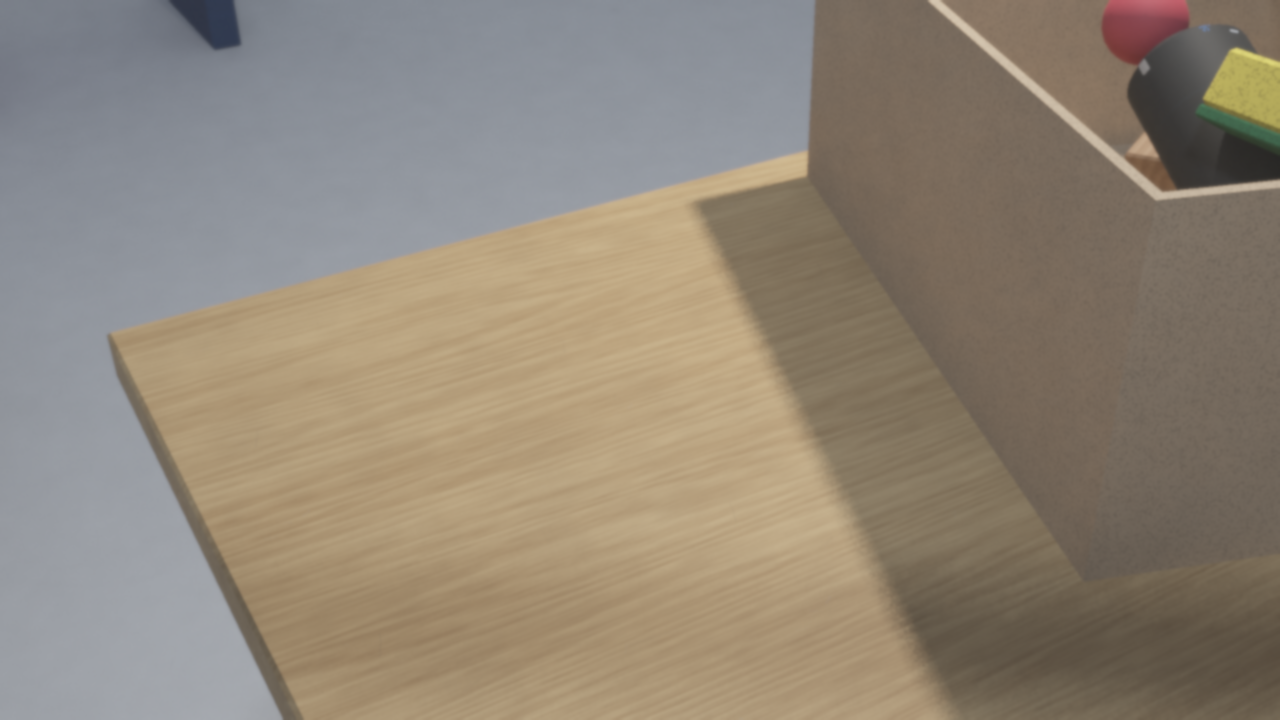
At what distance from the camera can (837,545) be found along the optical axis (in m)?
0.602

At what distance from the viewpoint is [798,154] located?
0.943 m

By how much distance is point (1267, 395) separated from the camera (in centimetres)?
54.5

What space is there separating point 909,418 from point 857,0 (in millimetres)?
242

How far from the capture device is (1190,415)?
543 mm

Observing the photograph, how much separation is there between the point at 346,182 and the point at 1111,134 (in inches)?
68.55

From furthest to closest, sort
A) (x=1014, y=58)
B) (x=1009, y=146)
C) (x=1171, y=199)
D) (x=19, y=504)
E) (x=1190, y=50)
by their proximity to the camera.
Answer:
(x=19, y=504) → (x=1014, y=58) → (x=1190, y=50) → (x=1009, y=146) → (x=1171, y=199)

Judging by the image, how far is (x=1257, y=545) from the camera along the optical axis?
23.11 inches

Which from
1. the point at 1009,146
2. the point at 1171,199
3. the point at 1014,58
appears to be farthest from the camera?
the point at 1014,58

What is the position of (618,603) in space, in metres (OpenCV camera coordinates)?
(-0.009, 0.097, 0.573)

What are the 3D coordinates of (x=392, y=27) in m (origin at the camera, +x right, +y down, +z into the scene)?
(-0.544, -0.730, 3.149)

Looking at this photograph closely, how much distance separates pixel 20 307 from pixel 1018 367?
1.844 m

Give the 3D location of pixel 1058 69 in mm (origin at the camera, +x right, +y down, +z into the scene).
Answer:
(263, -183, 902)

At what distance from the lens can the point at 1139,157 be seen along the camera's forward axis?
815 mm

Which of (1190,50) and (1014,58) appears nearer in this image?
(1190,50)

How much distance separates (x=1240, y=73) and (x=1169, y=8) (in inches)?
3.38

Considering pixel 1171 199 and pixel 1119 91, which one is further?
pixel 1119 91

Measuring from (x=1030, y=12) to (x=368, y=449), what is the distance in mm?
493

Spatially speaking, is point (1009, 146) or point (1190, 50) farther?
point (1190, 50)

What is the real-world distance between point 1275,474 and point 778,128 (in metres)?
2.117

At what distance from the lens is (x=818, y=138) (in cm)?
87.8

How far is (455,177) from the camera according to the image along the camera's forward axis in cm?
247.5

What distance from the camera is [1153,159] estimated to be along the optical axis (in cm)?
80.9
